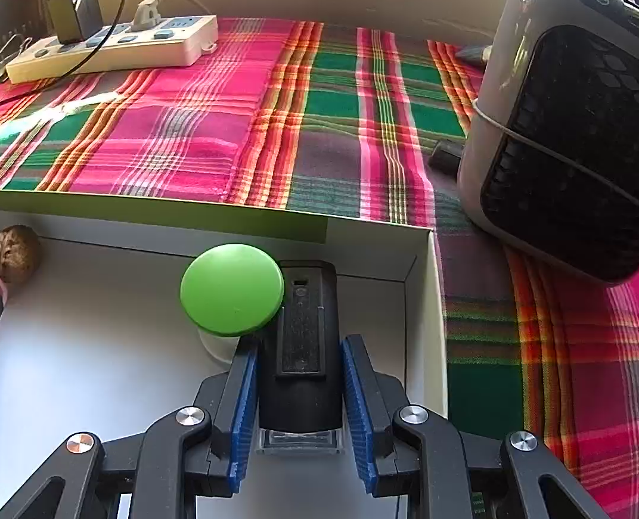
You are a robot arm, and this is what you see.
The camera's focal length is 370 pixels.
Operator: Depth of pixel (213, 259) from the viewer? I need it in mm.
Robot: 118 millimetres
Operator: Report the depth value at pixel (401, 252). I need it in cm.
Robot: 13.6 centimetres
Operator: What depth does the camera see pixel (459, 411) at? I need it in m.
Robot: 0.124 metres
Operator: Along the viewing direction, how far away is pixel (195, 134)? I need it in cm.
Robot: 20.6 centimetres
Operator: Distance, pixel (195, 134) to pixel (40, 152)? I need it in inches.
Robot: 4.8 inches
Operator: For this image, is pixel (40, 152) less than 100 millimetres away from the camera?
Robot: no
